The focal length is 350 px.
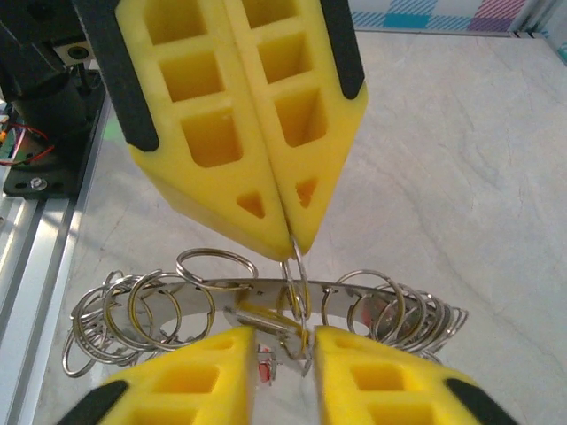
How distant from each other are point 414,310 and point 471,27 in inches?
30.29

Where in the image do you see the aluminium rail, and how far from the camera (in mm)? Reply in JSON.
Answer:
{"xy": [35, 239], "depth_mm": 327}

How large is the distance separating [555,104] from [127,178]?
0.607m

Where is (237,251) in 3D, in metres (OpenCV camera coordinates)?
(-0.041, 0.036, 0.341)

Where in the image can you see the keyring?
[252,286]

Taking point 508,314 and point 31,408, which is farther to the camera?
point 508,314

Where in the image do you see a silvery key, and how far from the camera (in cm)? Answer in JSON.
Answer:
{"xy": [266, 320], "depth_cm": 10.4}

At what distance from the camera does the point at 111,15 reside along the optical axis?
6.2 cm

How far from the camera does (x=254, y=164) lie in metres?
0.070

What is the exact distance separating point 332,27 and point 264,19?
0.57 inches

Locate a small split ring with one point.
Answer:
[303, 279]

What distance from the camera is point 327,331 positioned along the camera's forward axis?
0.277ft

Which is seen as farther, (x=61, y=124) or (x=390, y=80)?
(x=390, y=80)

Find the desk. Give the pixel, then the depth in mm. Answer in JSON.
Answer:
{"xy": [461, 133], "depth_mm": 462}

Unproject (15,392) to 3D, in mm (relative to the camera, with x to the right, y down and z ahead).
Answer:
(-199, 135, 260)

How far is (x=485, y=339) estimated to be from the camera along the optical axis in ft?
1.035

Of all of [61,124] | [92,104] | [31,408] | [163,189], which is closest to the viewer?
[163,189]

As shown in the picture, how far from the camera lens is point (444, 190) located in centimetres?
40.6

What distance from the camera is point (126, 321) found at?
114mm

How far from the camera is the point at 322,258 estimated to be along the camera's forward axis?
34.4 centimetres

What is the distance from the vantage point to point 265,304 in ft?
0.371

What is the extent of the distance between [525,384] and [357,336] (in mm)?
314
